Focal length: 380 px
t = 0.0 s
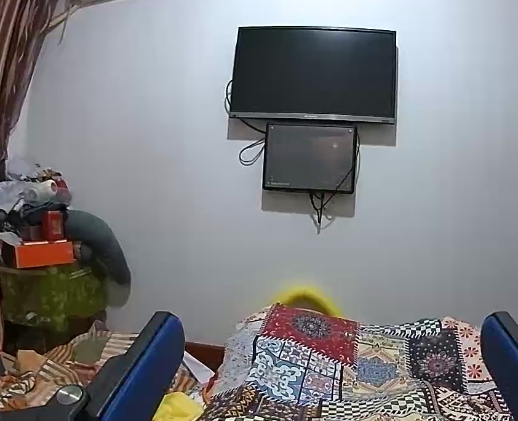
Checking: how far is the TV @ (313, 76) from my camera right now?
about 1.57 m
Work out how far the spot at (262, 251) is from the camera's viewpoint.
about 1.73 m
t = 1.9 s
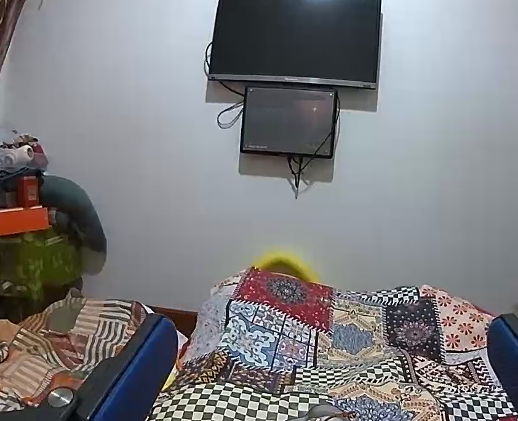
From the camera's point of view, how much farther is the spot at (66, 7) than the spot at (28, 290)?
about 0.32 m
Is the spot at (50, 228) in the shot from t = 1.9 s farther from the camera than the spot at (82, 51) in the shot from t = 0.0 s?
no
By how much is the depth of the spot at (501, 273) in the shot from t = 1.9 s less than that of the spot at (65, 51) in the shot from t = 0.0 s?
0.33 m
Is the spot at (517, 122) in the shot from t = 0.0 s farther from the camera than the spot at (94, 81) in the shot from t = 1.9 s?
no
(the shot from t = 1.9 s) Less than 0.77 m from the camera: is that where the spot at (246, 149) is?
no
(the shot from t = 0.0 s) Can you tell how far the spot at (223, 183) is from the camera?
about 1.74 m
